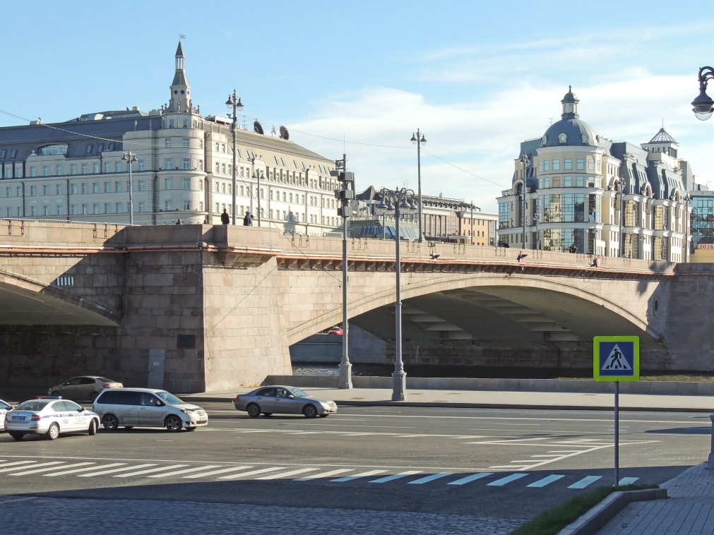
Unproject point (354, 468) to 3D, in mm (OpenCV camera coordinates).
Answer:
(-47, 4484, 23266)

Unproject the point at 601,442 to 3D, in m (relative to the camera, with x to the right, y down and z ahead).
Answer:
(6.71, 4.82, 28.65)

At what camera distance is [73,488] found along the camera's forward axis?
2003 centimetres

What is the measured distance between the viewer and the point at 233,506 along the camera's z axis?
17998 mm

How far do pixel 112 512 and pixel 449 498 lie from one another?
5973 millimetres

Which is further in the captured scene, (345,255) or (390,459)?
(345,255)

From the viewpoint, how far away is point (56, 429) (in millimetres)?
30163

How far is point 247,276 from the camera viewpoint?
47620 mm

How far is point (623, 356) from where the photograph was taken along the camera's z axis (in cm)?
1746

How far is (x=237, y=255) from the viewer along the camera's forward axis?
153ft

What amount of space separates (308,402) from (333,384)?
1273 centimetres

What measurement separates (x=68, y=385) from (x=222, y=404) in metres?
6.78

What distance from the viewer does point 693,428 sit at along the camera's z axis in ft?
108

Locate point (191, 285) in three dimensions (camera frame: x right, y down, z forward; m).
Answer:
(-7.21, 0.79, 45.46)

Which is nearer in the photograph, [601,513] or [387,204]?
[601,513]

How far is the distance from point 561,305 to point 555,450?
2100 inches

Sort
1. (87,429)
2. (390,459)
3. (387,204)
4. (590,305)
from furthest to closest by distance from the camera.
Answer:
1. (590,305)
2. (387,204)
3. (87,429)
4. (390,459)

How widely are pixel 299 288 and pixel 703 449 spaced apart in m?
27.1

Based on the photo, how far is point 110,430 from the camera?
3305cm

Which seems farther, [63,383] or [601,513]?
[63,383]

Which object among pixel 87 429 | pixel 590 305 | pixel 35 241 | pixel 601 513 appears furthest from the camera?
pixel 590 305

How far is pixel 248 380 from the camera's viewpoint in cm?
4724

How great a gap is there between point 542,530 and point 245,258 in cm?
3461
